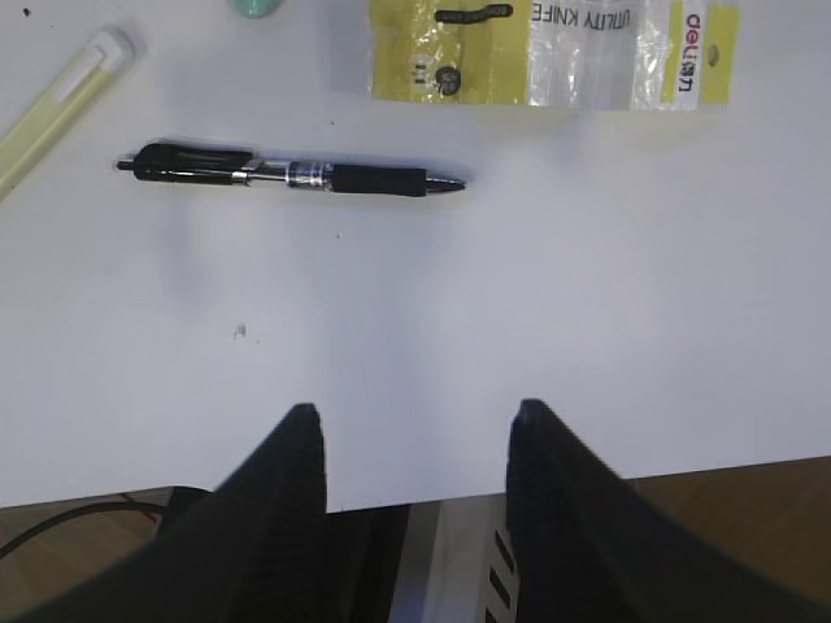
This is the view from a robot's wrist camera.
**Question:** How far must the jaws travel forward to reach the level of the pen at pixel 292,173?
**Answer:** 0.157 m

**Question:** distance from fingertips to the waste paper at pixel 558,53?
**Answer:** 0.167 m

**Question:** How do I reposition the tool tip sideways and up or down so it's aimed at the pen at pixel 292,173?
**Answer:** left: 0.045 m / up: 0.008 m

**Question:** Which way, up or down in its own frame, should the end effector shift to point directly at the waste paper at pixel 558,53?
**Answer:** up

